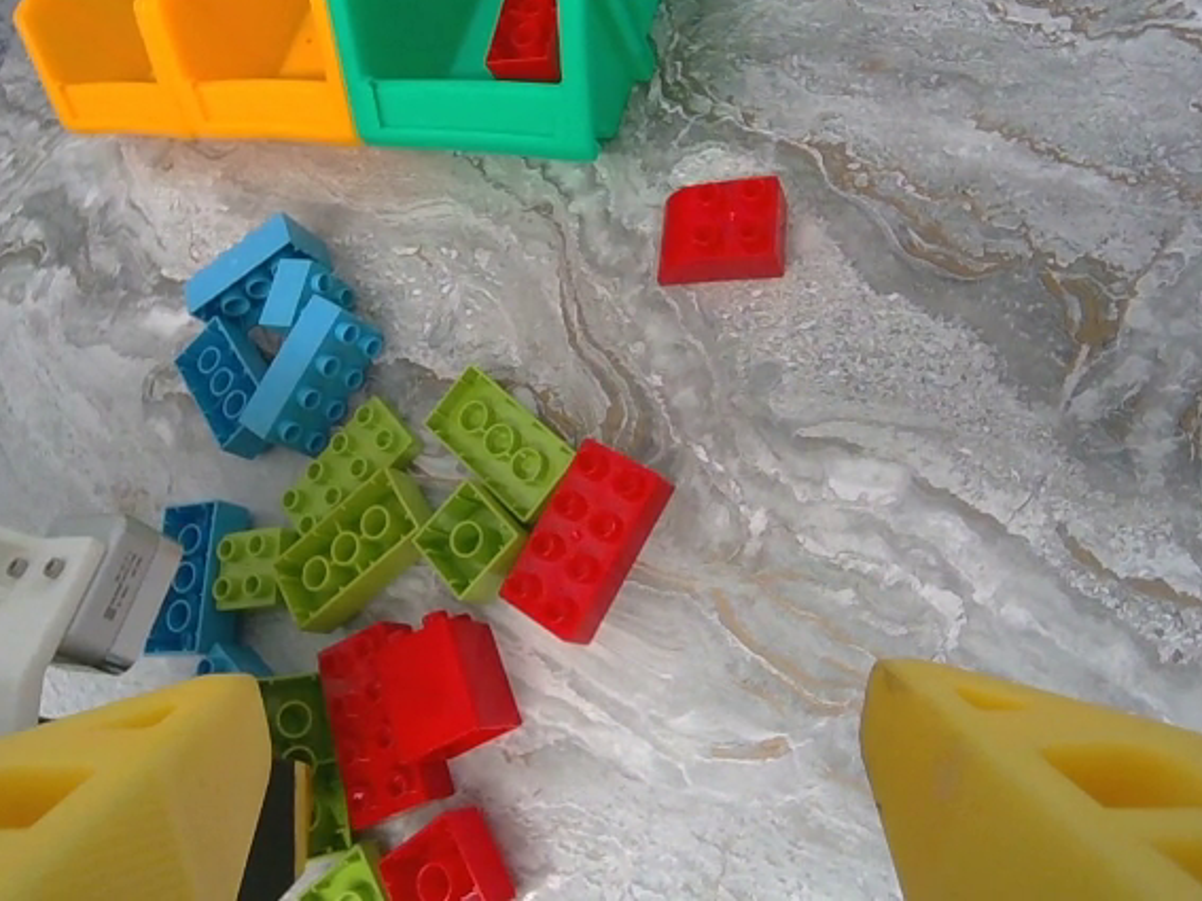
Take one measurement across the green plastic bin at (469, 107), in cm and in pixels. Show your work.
True size ≈ 13.1 cm
Edge pixels: (333, 21), (649, 21)
Size in the image = 649 − 333 = 316 px
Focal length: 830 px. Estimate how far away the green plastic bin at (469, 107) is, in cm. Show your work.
Distance from the camera = focal length × true size ÷ size in the image = 830 × 13.1 ÷ 316 = 34.4 cm
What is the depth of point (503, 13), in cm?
36.9
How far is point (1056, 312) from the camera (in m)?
0.259
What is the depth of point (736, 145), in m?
0.328
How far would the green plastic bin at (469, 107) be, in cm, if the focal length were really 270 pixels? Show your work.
Distance from the camera = focal length × true size ÷ size in the image = 270 × 13.1 ÷ 316 = 11.2 cm
